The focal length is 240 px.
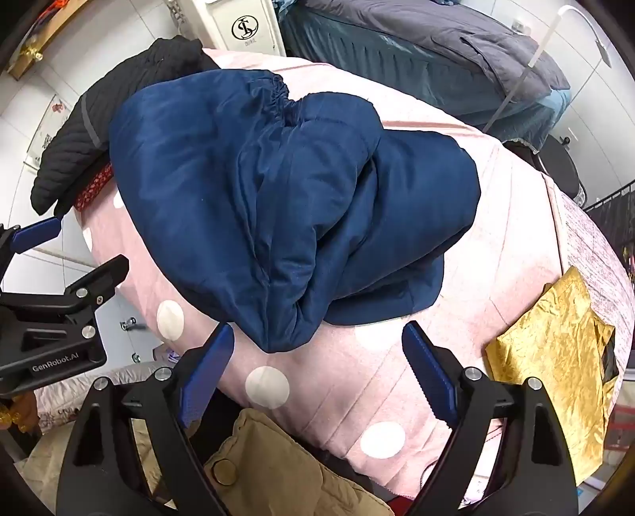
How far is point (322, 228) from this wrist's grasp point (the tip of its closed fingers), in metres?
0.054

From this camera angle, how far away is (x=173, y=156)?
7.42 inches

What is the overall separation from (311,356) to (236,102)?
14.63 inches

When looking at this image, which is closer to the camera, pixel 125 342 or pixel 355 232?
pixel 355 232

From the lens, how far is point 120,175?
0.627ft

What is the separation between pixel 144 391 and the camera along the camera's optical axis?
0.201 feet

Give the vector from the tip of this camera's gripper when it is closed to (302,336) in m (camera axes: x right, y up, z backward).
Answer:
(-0.008, -0.009, -0.013)

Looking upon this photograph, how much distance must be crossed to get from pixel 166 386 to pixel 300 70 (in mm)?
642

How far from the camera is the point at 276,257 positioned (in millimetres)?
135

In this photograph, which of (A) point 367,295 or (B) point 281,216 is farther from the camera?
(A) point 367,295

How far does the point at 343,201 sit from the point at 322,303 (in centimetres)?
6.3

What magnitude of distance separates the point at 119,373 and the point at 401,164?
82.2 centimetres

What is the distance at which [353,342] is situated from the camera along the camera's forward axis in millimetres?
328

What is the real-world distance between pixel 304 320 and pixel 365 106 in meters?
0.139

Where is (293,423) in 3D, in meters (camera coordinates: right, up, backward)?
(-0.032, -0.247, -0.310)

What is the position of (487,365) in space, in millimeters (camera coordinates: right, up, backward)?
(273, -165, -284)

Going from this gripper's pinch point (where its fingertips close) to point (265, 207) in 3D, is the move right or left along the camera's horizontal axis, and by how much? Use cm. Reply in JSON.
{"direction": "left", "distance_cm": 3.5}

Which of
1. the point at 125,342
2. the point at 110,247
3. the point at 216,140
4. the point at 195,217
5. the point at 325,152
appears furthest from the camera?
the point at 125,342

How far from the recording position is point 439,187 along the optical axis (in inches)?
6.40

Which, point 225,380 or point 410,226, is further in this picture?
point 225,380

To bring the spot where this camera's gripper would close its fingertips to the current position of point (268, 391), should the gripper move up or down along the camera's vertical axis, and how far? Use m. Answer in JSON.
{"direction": "down", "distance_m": 0.159}

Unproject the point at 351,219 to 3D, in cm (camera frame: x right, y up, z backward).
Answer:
(2.5, 2.7, -15.6)

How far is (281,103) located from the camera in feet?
0.874

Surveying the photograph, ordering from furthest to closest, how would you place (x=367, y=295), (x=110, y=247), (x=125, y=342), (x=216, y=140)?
1. (x=125, y=342)
2. (x=110, y=247)
3. (x=367, y=295)
4. (x=216, y=140)

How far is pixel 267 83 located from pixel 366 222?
0.290 metres

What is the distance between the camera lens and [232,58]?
50.8 centimetres

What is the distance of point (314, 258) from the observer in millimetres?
136
